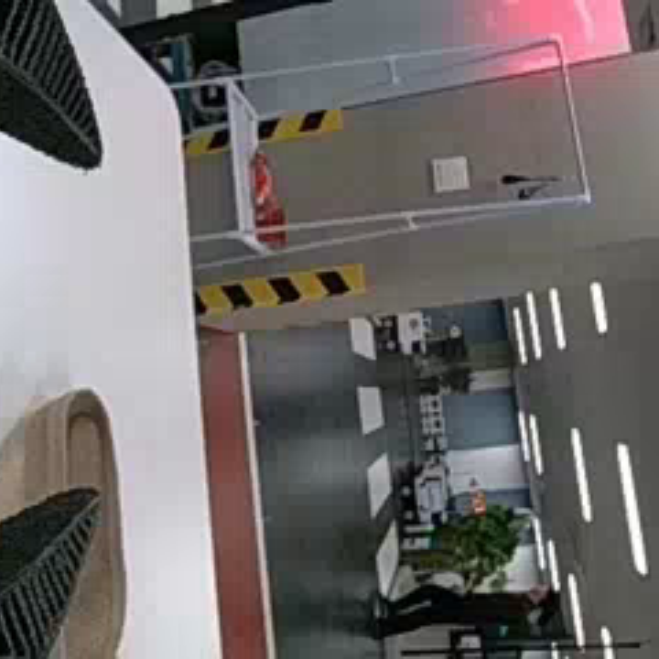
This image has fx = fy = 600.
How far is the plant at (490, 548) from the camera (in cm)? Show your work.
Physical span ≈ 115.4 cm
Edges: (445, 567), (517, 538)
Span in the image = sqrt((517 - 445)^2 + (567 - 538)^2) = 78 px
Distance from the camera = focal length * physical span / span in the image = 600 * 115.4 / 78 = 887.7 cm
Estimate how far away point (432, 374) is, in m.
9.354
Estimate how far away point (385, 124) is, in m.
2.276
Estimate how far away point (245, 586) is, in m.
2.830
